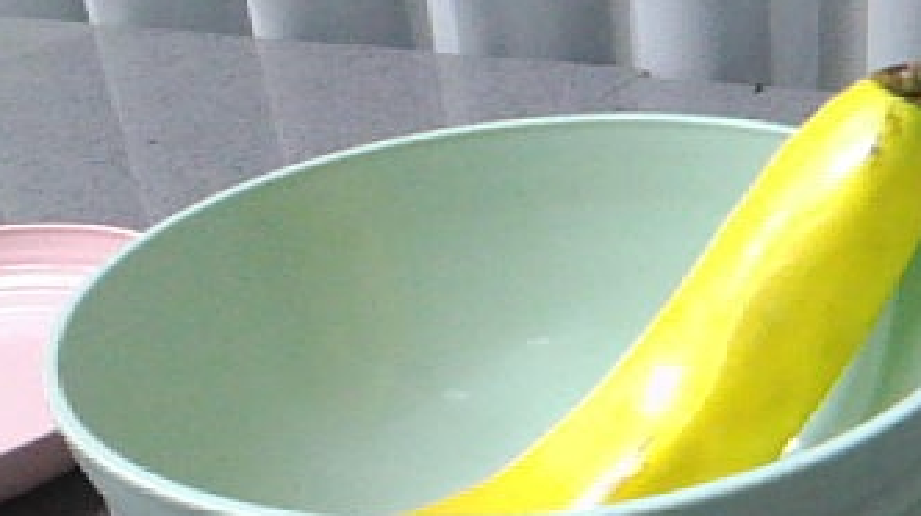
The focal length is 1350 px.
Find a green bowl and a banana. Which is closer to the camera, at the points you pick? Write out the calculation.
Green bowl: pixel (325, 345), depth ≈ 35.7 cm
Banana: pixel (794, 276), depth ≈ 29.3 cm
Depths: 29.3 < 35.7
Closer to the camera: banana
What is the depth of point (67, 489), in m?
0.40
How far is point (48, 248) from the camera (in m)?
0.51
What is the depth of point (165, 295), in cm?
31.7
